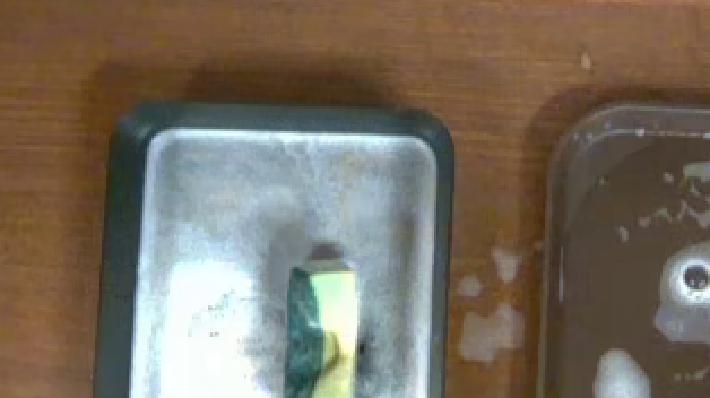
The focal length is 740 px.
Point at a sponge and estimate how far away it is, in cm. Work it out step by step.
Pixel: (319, 381)
Edges: (288, 347), (355, 350)
Apparent span = √((355 − 288)² + (350 − 347)²) = 67 px
Actual span ≈ 3.6 cm
Distance from the camera = focal length × actual span / apparent span = 740 × 3.6 / 67 = 39.8 cm
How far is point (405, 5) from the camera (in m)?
0.440
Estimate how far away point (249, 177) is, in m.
0.431
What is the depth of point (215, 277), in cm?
42.8
